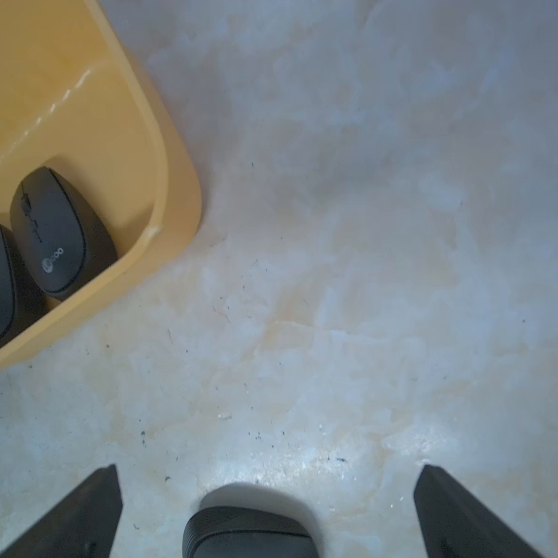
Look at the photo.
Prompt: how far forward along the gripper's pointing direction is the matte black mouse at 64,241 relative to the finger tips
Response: 13 centimetres.

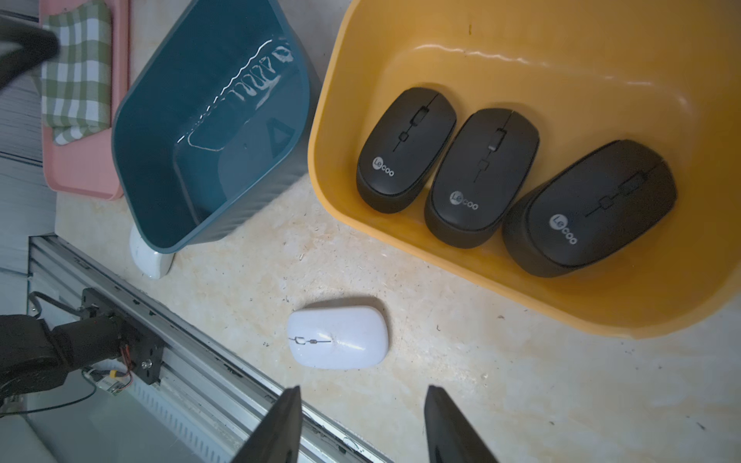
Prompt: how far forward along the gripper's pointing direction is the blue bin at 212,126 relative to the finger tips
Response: 27 centimetres.

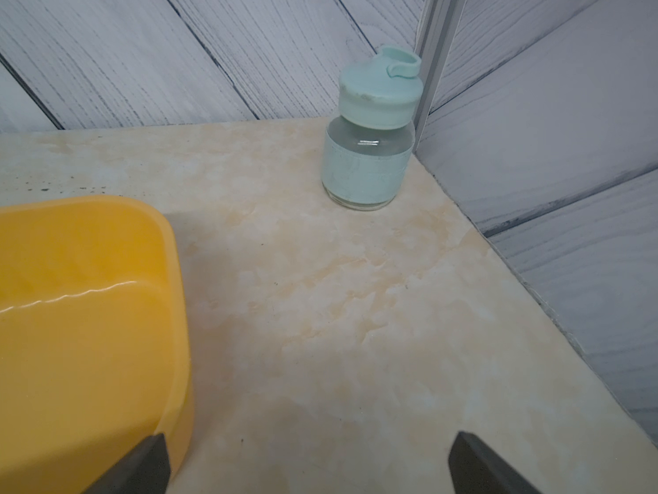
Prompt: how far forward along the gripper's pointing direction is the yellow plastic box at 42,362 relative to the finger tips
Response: 7 centimetres.

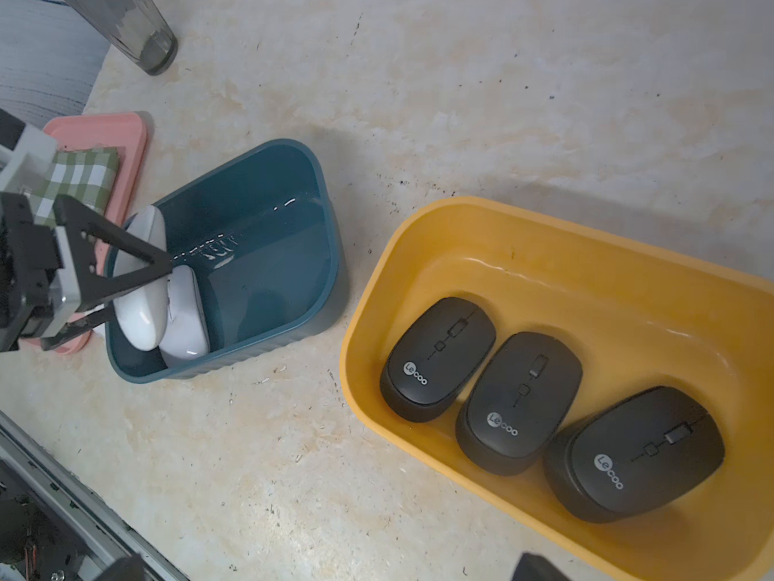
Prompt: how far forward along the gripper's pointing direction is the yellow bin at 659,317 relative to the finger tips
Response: 17 centimetres.

